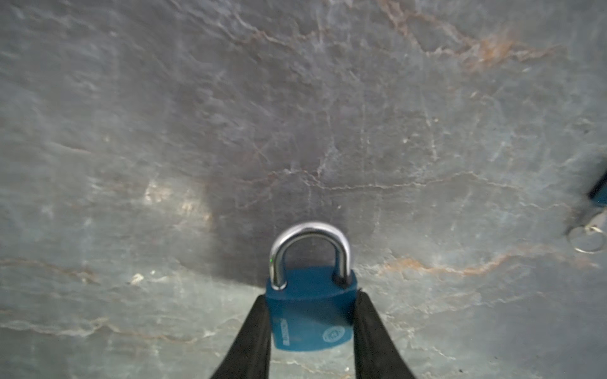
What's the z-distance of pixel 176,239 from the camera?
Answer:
Its depth is about 0.090 m.
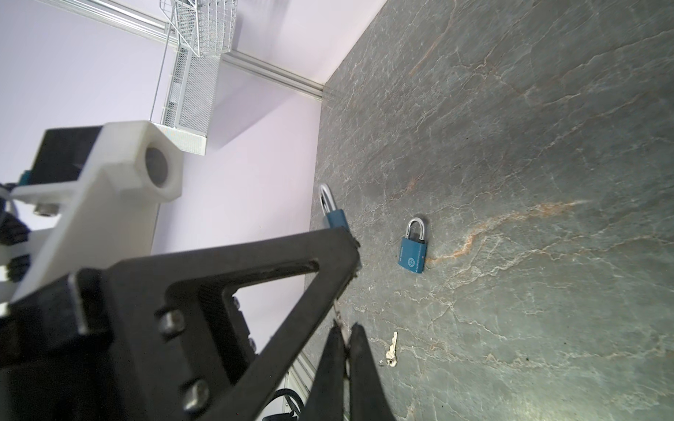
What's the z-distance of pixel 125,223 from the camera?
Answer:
Its depth is about 0.118 m.
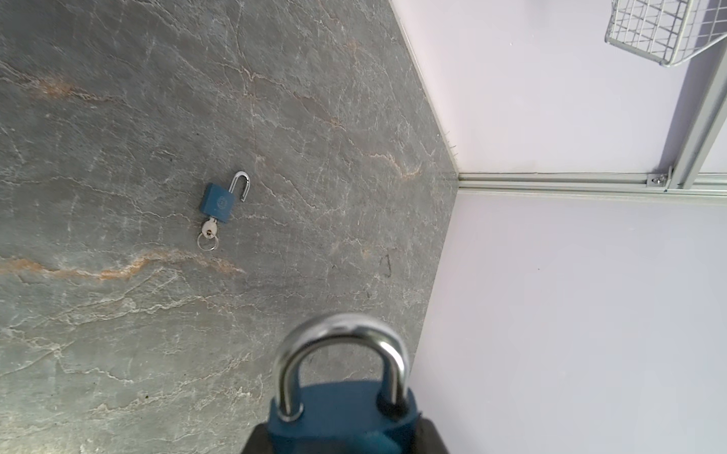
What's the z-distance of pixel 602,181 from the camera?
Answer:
Its depth is about 0.751 m.
